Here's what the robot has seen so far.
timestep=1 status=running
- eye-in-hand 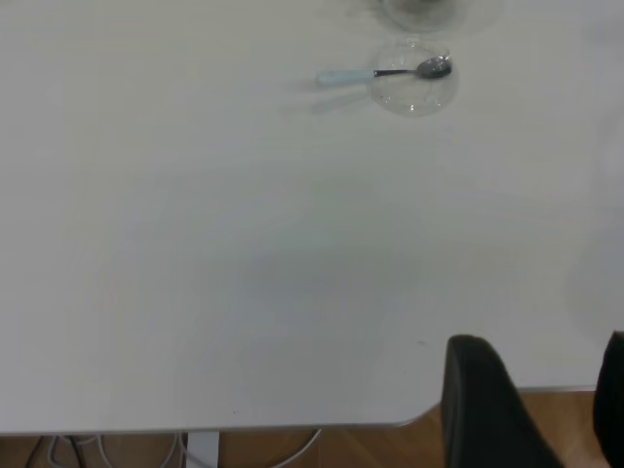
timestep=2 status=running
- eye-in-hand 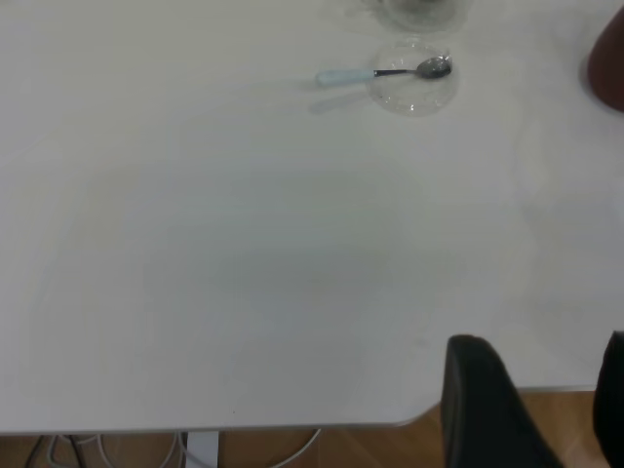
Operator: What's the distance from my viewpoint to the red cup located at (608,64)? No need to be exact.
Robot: Approx. 548 millimetres.
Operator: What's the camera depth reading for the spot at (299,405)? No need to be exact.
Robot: Approx. 452 millimetres.
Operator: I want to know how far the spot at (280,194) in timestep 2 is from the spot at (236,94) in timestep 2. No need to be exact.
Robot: Approx. 119 millimetres.
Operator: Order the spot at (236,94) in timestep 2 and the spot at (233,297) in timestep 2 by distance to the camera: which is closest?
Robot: The spot at (233,297) in timestep 2.
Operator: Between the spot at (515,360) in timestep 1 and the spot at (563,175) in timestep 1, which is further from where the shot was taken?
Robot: The spot at (563,175) in timestep 1.
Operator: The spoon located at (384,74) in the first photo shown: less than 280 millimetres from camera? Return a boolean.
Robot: False
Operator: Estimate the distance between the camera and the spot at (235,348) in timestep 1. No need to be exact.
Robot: Approx. 469 millimetres.
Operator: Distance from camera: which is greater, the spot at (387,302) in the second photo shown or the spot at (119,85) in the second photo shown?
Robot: The spot at (119,85) in the second photo shown.
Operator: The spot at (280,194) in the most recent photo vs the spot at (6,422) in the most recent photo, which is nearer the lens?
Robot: The spot at (6,422) in the most recent photo.
